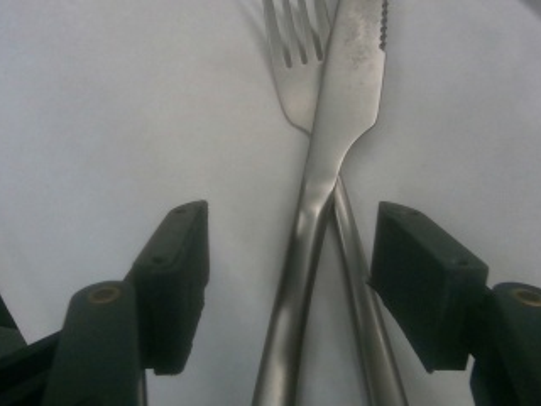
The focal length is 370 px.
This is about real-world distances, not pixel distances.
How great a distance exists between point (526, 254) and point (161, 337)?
11.7 cm

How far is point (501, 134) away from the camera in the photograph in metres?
0.129

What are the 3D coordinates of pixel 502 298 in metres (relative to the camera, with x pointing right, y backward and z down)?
(0.040, -0.065, 0.017)

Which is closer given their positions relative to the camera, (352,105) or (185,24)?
(352,105)

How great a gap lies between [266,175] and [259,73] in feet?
0.131

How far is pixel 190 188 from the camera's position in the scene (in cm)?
13.6

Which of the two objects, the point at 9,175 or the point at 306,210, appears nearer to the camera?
the point at 306,210

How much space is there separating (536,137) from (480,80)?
27 mm

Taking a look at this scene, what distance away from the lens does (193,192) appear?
0.136 m

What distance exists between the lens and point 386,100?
0.441 ft

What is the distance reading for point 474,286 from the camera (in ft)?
0.222

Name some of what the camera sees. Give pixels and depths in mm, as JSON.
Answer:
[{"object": "crossed knife", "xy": [323, 195], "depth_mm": 122}]

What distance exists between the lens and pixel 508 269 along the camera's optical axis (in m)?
0.122

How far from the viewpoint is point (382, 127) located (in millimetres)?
133

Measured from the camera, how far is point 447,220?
0.126m

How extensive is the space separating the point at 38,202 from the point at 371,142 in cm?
12.9

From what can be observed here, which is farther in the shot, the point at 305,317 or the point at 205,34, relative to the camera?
the point at 205,34

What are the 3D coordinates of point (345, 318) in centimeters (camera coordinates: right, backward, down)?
(2.5, -12.4, 3.9)
